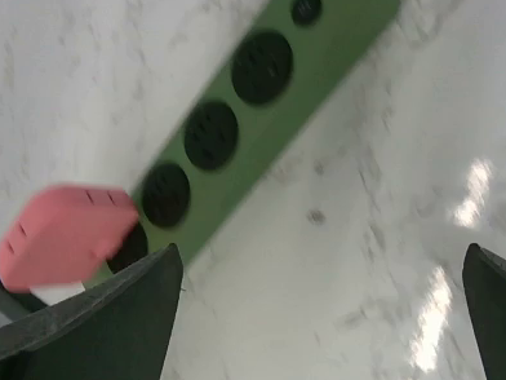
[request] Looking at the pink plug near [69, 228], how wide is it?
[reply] 7.0 cm
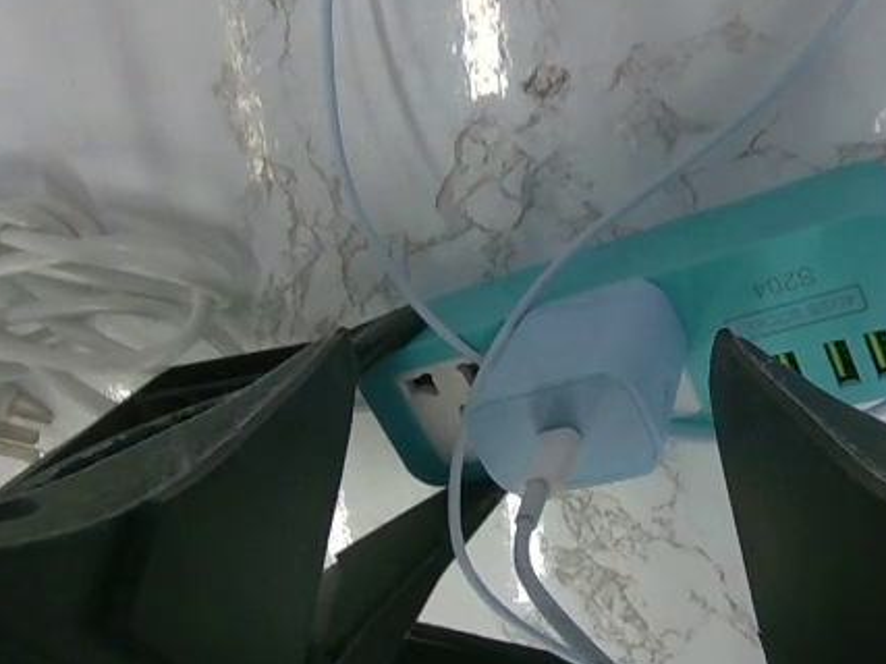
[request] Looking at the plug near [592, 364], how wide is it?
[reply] 5.1 cm
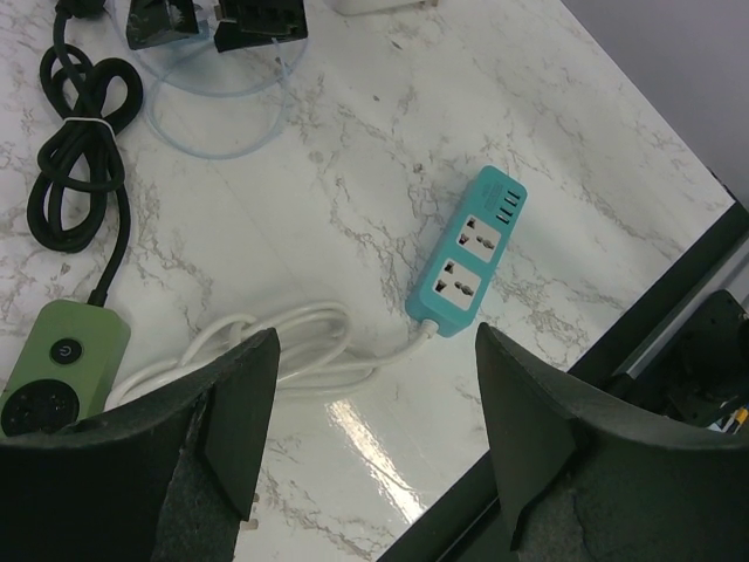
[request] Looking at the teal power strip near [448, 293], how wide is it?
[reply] 5.2 cm
